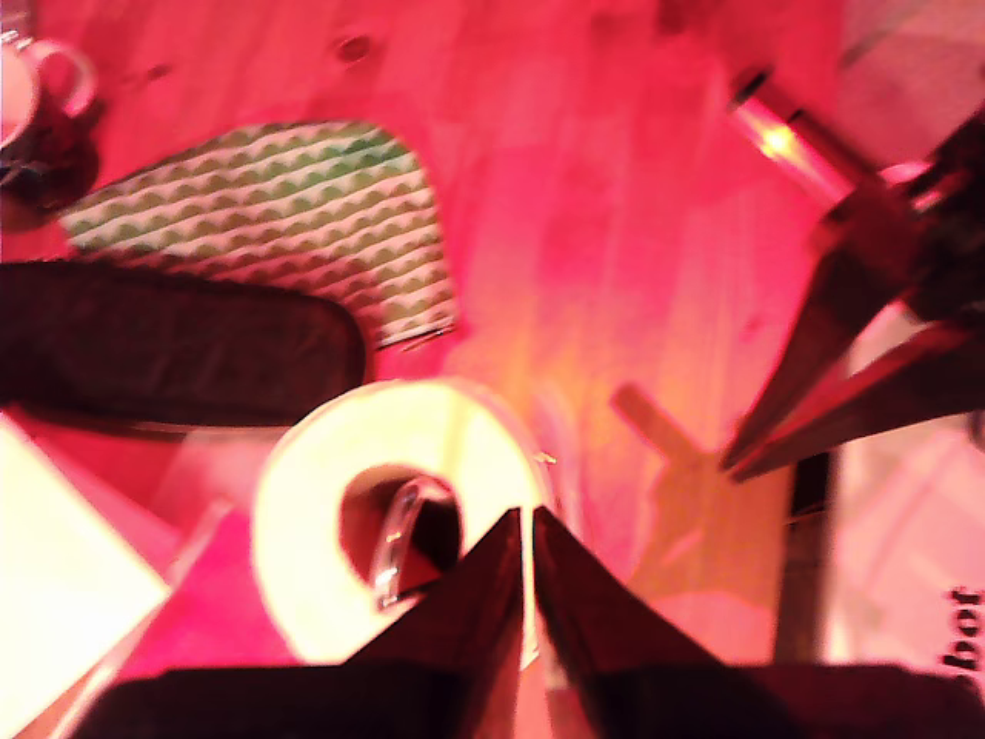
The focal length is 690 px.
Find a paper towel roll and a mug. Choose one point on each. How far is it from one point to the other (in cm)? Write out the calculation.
Paper towel roll: pixel (371, 438), depth ~ 22.6 cm
Mug: pixel (50, 162), depth ~ 45.1 cm
Offset across the image ~ 29.6 cm
Depth offset = 45.1 - 22.6 = 22.5 cm
Distance = sqrt(offset across the image**2 + depth offset**2) = sqrt(29.6**2 + 22.5**2) = 37.2 cm
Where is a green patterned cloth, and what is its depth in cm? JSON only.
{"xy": [319, 208], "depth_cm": 45.5}
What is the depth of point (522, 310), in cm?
45.9
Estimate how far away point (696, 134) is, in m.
0.48
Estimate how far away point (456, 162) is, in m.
0.49
